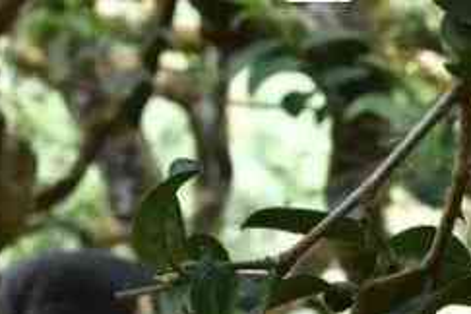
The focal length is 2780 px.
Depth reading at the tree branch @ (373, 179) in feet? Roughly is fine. 4
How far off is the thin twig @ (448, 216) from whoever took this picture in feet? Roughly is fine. 4
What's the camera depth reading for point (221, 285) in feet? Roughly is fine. 4
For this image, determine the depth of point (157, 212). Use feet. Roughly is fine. 4
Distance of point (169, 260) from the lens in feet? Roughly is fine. 4
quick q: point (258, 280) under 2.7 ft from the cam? no
